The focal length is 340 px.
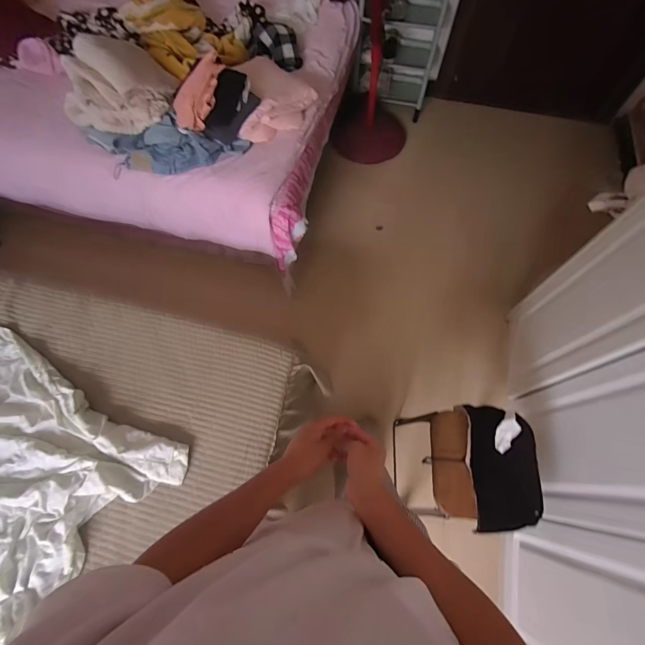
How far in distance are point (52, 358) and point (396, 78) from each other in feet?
7.287

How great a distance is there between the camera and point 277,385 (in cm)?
102.2

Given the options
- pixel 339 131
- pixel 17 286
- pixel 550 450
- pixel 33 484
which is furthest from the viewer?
pixel 339 131

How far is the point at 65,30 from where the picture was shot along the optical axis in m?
1.591

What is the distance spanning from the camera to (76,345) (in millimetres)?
1065

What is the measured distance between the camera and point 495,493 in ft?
3.005

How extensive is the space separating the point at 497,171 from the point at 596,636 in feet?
6.785

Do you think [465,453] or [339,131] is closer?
[465,453]

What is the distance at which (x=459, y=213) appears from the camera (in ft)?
6.827

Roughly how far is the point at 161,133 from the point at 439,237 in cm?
157.4

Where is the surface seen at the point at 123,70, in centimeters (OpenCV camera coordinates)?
(-72.1, -91.4, 124.3)

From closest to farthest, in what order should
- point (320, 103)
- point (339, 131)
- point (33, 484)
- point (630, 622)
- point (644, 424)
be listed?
point (630, 622) < point (644, 424) < point (33, 484) < point (320, 103) < point (339, 131)

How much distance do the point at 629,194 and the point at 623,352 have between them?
1.913 ft

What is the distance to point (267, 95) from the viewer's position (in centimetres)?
129.8

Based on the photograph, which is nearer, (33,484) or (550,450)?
(33,484)

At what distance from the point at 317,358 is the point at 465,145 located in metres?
1.550

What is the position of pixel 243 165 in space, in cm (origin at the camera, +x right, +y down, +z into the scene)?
(-30.7, -61.3, 133.9)

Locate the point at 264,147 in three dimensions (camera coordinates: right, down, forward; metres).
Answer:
(-0.228, -0.687, 1.349)

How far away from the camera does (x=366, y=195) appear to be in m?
2.175

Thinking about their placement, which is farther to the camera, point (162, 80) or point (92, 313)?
point (162, 80)

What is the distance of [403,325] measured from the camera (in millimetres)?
2022

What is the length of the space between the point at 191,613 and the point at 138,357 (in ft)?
3.128

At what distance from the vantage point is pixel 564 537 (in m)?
0.831
